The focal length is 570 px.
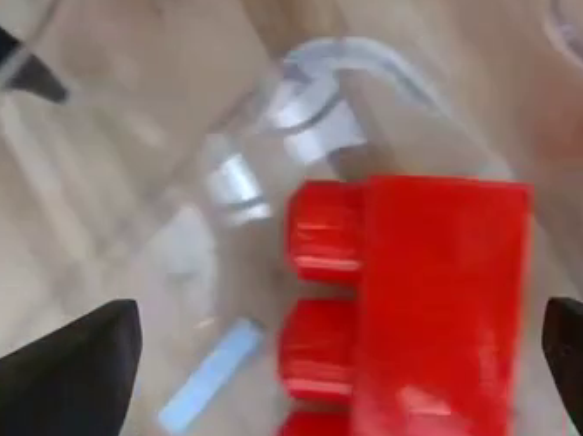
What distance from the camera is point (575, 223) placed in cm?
16.5

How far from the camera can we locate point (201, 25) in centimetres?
17.6

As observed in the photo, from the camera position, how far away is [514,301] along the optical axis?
0.13 m

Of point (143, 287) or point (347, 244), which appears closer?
point (347, 244)

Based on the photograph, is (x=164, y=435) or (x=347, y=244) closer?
(x=347, y=244)

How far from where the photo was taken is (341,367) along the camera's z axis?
0.14 meters

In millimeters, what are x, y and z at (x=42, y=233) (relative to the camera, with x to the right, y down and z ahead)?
(-82, 5, 187)

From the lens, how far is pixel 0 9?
18.5 centimetres

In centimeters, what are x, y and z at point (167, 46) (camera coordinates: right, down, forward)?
(-3.9, -5.4, 17.8)

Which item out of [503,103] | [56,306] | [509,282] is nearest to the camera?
[509,282]

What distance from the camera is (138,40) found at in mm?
179

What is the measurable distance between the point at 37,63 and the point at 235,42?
0.198 feet

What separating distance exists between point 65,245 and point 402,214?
113mm

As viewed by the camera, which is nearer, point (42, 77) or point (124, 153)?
point (42, 77)

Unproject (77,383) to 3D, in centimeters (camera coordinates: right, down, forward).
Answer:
(-3.1, 2.4, 8.2)

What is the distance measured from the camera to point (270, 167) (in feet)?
0.58

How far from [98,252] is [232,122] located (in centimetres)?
6.1

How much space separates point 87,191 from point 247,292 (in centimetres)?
6.1

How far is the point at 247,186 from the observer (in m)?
0.18

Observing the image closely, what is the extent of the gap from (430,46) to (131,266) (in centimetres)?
11.5

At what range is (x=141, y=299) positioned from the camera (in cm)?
18.3

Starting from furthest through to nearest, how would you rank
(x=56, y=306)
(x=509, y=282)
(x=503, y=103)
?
1. (x=56, y=306)
2. (x=503, y=103)
3. (x=509, y=282)

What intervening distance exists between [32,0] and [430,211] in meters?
0.14
